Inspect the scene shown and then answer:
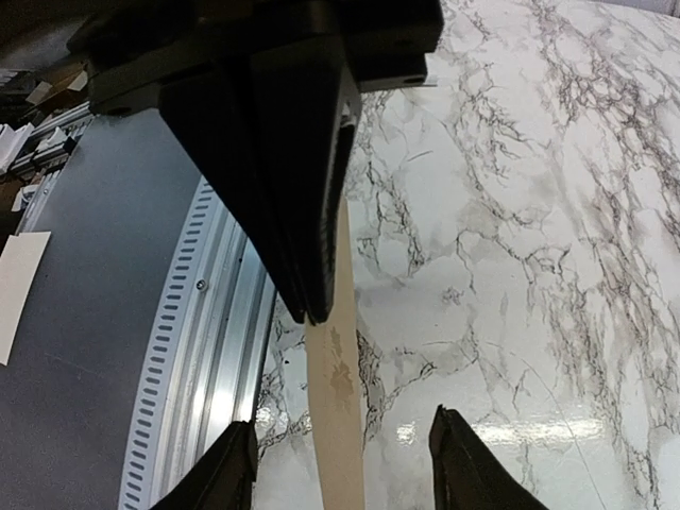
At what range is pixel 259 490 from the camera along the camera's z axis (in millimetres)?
235

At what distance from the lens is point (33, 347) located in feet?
1.19

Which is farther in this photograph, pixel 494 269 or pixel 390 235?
pixel 390 235

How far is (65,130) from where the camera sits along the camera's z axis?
643 mm

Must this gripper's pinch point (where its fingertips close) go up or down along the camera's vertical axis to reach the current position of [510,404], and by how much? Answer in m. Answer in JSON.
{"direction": "down", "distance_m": 0.055}

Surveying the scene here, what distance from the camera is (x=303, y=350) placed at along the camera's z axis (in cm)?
28.4

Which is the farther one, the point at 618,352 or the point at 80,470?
the point at 80,470

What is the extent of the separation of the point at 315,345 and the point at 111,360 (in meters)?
0.31

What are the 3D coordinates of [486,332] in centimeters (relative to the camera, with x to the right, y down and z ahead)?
(11.6, 5.9, 25.5)

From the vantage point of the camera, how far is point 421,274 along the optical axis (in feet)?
0.95

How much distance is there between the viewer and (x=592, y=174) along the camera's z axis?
29.1cm

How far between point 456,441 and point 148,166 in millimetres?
508

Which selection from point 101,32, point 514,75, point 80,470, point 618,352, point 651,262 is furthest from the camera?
point 514,75

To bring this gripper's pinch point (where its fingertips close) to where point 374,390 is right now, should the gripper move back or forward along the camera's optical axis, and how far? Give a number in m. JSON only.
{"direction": "forward", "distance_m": 0.161}

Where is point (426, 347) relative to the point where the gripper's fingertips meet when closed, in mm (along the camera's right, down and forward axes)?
(70, 19, 167)

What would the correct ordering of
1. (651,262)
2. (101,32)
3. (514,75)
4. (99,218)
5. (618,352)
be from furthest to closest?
(99,218) > (514,75) > (651,262) > (618,352) > (101,32)

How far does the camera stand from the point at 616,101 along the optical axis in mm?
325

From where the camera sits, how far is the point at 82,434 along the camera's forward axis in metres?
0.29

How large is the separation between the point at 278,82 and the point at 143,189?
0.44 metres

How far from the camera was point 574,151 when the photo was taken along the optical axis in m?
0.31

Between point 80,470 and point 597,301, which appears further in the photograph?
point 80,470

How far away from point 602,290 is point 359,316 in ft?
0.67

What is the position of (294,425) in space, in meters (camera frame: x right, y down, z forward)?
(-0.027, 0.130, 0.255)

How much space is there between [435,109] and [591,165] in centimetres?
18.0

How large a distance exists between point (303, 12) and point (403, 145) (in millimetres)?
310

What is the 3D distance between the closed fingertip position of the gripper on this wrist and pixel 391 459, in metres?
0.17

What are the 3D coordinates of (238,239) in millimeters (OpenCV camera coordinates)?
(-92, -13, 355)
